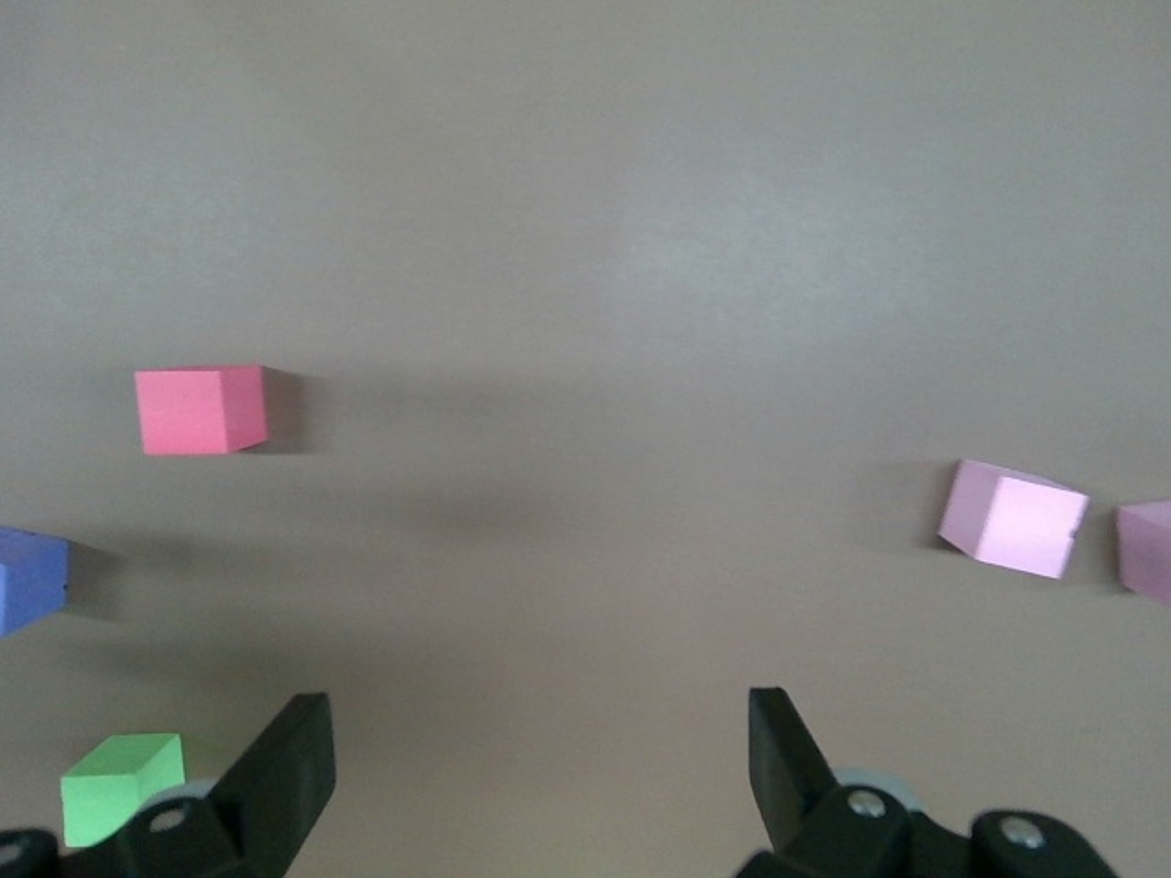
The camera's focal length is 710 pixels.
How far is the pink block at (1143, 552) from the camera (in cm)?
53.2
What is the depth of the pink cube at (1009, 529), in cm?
48.9
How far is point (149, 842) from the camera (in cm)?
9.8
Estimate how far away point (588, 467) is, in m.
0.545
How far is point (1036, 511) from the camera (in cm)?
48.0
